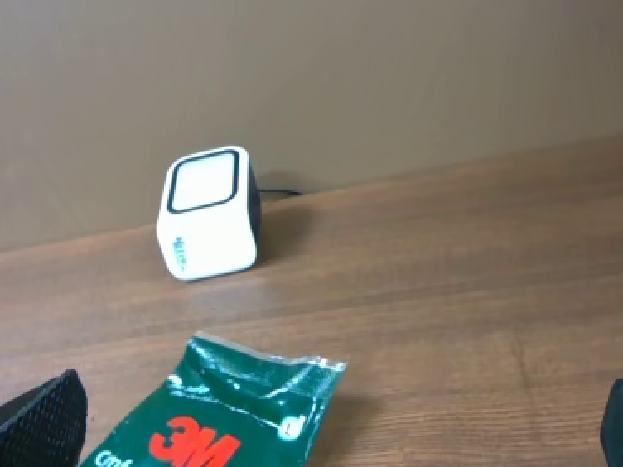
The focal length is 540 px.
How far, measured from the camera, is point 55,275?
24.51 inches

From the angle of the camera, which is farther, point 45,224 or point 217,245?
point 45,224

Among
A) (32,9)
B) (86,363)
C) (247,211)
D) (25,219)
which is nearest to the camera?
(86,363)

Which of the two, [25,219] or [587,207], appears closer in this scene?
[587,207]

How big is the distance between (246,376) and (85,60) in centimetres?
41.6

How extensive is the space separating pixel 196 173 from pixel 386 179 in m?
0.218

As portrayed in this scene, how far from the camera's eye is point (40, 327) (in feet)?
1.737

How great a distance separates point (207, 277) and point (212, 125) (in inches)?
7.37

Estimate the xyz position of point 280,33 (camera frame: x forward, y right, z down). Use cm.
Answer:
(55.5, -3.1, -20.9)

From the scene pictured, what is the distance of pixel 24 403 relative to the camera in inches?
3.29

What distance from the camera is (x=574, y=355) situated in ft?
1.078

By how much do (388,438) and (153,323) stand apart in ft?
0.830

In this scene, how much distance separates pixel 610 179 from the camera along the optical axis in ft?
1.634

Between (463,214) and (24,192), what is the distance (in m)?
0.530

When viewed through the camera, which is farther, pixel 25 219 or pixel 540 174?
pixel 25 219

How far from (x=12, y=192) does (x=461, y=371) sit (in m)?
0.593

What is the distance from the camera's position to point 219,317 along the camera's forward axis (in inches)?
18.34

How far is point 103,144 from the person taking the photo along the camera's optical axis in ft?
2.097

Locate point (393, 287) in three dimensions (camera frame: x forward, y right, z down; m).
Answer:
(0.439, 0.068, 0.044)

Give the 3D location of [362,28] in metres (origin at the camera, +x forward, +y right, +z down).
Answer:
(0.545, 0.053, -0.212)

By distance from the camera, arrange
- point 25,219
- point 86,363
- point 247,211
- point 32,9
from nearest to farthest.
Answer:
point 86,363 → point 247,211 → point 32,9 → point 25,219

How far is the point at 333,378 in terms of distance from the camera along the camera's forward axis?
0.328 meters

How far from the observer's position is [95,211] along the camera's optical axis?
68.7cm
